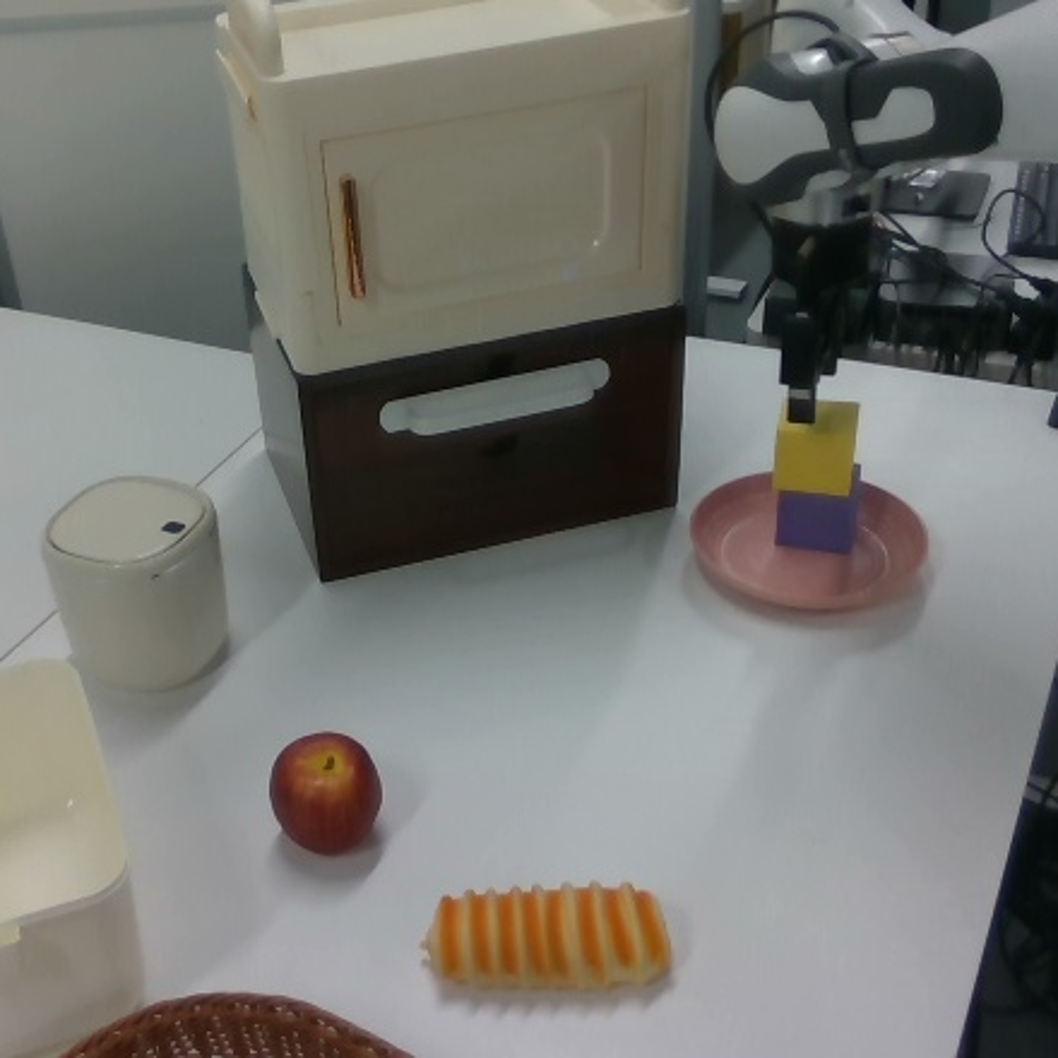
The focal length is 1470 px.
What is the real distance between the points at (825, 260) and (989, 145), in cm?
30.8
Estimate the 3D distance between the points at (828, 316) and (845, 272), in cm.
4.2
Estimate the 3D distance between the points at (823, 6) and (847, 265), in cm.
20.3
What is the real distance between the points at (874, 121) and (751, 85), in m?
0.121
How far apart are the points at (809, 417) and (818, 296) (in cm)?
9.9
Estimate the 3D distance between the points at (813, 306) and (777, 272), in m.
0.040
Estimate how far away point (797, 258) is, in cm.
115.3
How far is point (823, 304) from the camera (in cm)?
116.1
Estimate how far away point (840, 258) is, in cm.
114.1
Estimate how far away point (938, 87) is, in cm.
83.8
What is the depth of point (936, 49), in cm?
84.9
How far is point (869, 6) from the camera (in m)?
1.030
